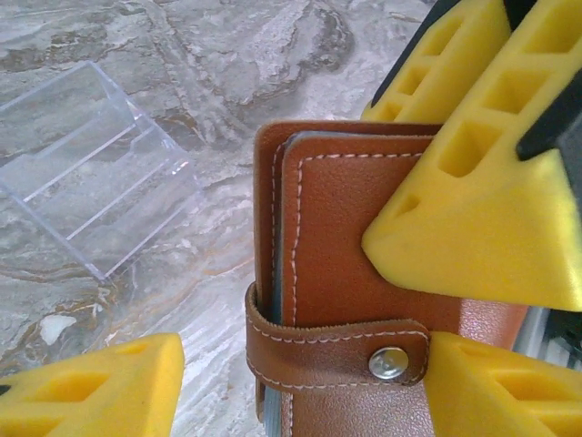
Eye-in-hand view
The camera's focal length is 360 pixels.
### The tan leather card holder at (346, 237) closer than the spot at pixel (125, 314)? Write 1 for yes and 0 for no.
1

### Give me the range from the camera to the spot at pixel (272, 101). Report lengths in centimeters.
36.8 cm

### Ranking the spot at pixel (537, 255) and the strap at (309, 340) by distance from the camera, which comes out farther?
The strap at (309, 340)

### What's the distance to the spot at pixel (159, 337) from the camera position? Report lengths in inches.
3.3 in

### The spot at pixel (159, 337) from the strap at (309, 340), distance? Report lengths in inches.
1.4 in

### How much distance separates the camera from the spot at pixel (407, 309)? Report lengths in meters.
0.082 m

